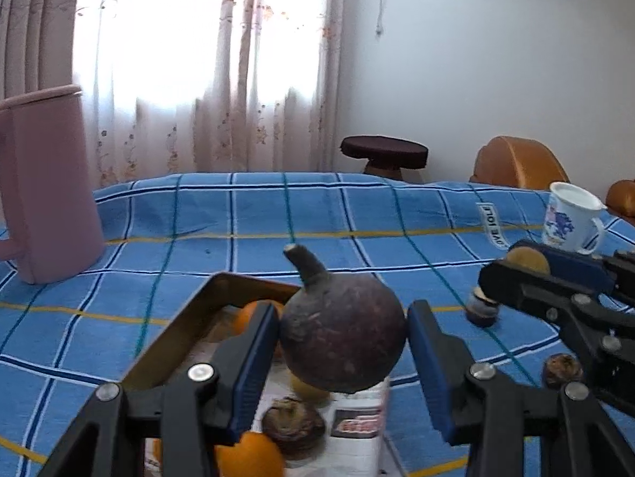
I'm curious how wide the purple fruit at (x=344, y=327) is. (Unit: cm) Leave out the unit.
4.5

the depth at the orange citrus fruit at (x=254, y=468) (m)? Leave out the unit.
0.128

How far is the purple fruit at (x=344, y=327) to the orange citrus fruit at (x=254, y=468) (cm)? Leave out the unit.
10.3

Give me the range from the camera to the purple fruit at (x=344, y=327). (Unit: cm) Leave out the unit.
10.3

